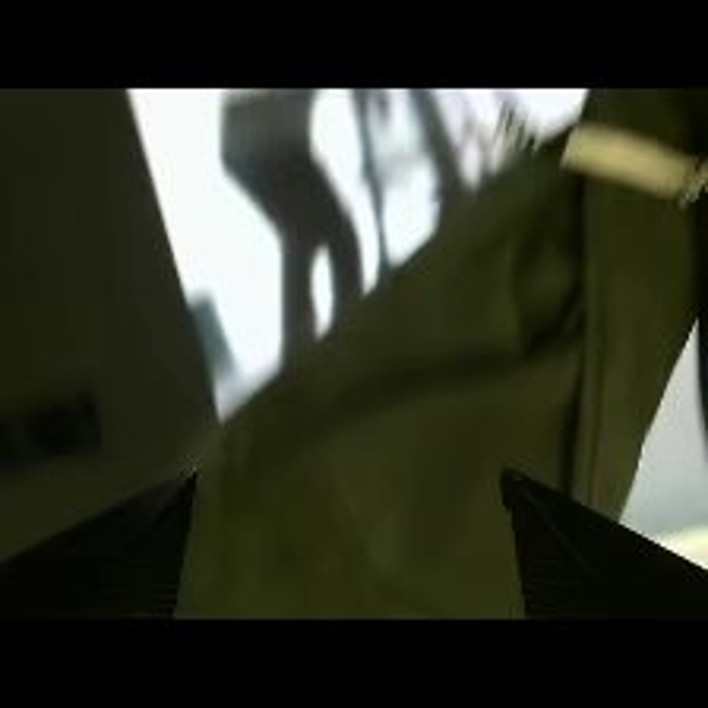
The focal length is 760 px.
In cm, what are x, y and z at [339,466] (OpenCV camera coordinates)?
(0.5, 5.2, 39.6)

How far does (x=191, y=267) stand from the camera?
0.402m

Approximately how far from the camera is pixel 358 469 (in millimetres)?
395

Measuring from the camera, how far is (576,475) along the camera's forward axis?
1.261 ft

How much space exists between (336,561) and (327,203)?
0.187 m

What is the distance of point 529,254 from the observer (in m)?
0.385

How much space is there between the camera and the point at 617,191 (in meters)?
0.379

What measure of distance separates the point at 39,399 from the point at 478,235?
24.7 centimetres

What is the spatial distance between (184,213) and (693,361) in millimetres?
271

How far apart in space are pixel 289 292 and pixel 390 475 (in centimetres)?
10.9

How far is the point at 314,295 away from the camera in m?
0.397

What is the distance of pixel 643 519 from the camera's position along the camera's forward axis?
383 millimetres

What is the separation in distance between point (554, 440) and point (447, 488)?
0.059m

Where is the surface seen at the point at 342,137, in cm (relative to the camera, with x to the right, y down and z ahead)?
(0.7, -11.9, 39.4)

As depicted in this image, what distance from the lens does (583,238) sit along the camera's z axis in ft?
1.253

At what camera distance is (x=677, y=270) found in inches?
14.89

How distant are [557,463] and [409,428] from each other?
77 mm

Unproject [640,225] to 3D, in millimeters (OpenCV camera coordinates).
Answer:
(155, -70, 379)
